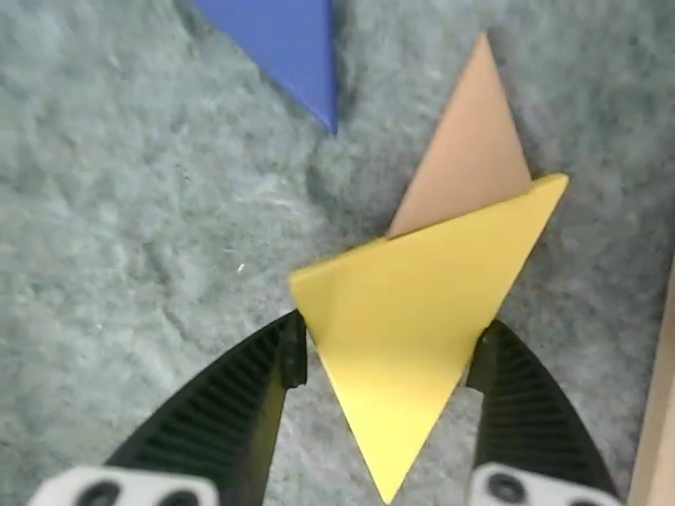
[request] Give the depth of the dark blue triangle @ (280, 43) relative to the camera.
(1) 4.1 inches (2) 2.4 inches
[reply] (1)
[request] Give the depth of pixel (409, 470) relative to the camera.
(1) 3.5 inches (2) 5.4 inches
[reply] (2)
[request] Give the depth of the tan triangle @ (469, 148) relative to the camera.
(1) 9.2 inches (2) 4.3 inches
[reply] (2)
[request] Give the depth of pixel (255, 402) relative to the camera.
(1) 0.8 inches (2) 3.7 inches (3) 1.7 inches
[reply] (2)
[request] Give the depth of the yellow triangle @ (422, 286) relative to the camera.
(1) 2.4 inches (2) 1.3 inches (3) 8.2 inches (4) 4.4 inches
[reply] (4)
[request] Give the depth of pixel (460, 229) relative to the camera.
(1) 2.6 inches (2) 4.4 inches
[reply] (2)
